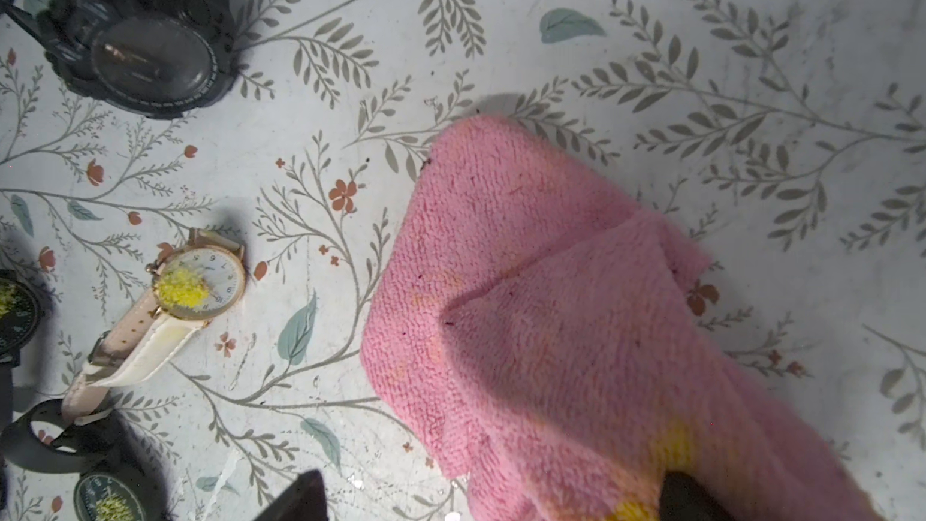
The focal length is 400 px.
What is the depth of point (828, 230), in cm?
13.0
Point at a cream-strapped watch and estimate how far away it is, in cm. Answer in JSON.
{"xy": [199, 277], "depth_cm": 16.7}
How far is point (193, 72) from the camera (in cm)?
16.3
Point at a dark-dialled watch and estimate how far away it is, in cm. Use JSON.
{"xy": [119, 500], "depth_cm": 18.8}
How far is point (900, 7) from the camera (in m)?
0.124
